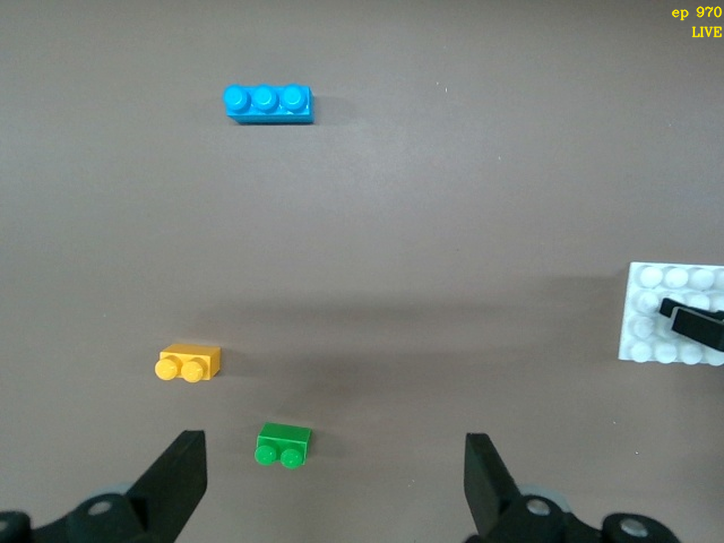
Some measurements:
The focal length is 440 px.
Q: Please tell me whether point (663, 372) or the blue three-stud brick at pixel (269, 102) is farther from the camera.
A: Point (663, 372).
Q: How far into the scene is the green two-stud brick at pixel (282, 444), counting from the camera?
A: 21.4 in.
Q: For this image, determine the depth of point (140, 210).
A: 21.5 in.
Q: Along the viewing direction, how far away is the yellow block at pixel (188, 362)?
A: 20.6 in.
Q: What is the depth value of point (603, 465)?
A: 23.1 in.
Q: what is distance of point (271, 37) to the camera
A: 20.4 in.
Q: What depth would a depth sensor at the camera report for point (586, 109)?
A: 20.7 in.
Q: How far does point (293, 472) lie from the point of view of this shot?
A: 23.3 in.
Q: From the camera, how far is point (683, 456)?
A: 23.0 in.
